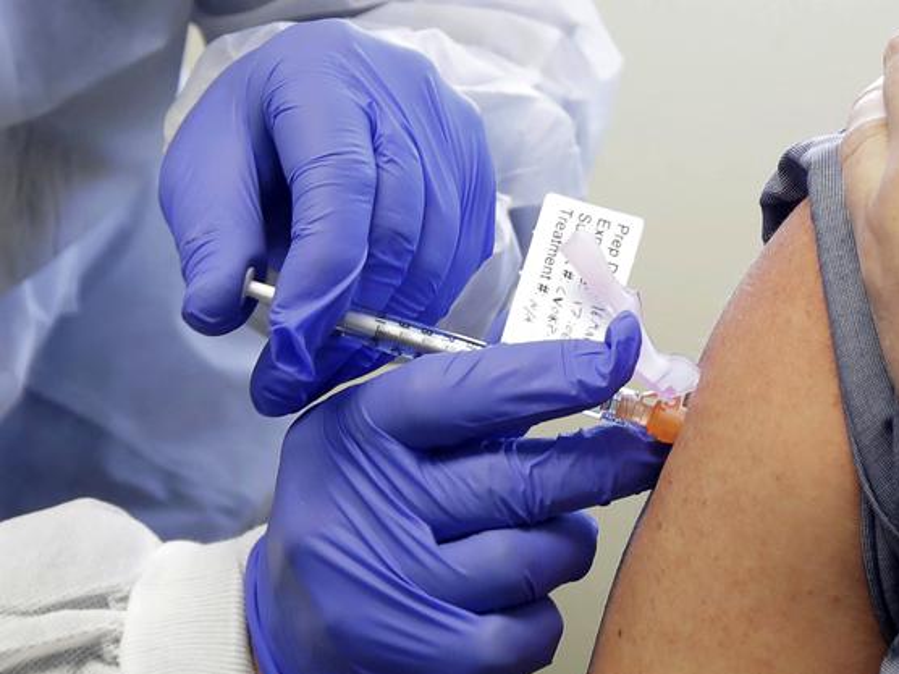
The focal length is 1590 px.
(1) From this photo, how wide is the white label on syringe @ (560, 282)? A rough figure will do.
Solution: 3 cm.
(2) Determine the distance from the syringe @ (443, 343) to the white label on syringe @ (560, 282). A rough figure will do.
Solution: 5 cm.
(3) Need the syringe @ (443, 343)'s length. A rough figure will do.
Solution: 14 cm.
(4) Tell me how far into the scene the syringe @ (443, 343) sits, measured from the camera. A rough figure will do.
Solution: 51 cm.
